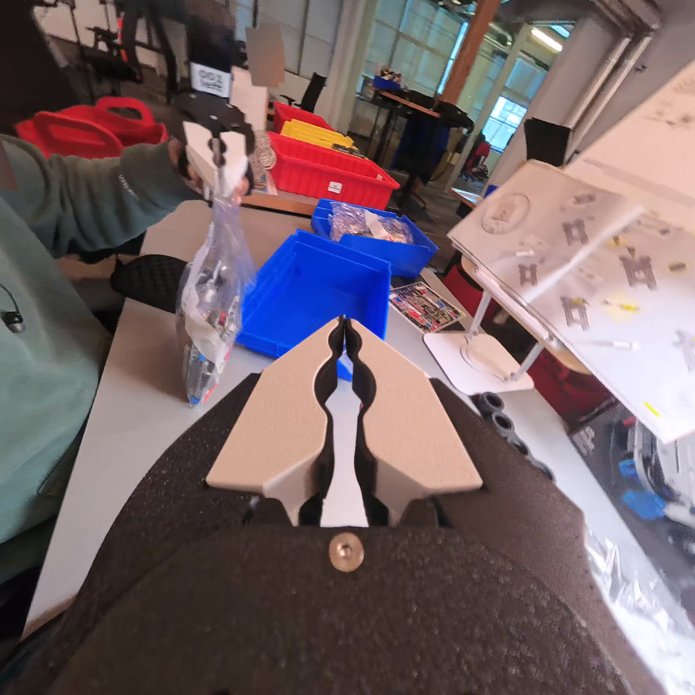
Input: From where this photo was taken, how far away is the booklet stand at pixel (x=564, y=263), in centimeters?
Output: approx. 45.3 centimeters
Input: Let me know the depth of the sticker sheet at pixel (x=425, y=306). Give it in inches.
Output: approx. 29.1 inches
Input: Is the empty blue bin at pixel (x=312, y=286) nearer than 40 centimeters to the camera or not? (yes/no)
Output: no
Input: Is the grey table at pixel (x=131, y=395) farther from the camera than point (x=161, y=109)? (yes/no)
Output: no
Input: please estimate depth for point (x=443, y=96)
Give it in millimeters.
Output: approx. 3885 millimeters
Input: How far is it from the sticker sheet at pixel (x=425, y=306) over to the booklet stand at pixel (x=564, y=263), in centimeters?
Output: approx. 32.0 centimeters
